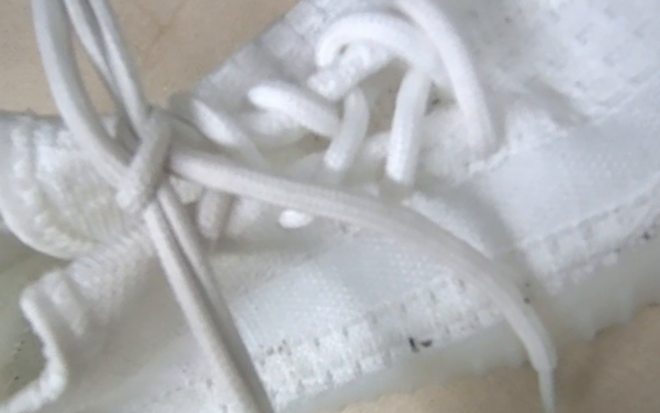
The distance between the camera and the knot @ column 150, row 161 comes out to 3.3 in.
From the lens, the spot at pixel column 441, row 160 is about 3.9 in away.
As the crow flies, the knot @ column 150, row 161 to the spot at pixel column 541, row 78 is 2.7 in.
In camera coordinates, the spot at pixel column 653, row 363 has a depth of 4.7 in.
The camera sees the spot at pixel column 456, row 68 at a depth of 3.7 in.
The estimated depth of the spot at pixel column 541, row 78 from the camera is 3.9 in.
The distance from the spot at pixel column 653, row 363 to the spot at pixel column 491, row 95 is 2.8 in.
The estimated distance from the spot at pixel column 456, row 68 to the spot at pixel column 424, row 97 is 0.3 in.
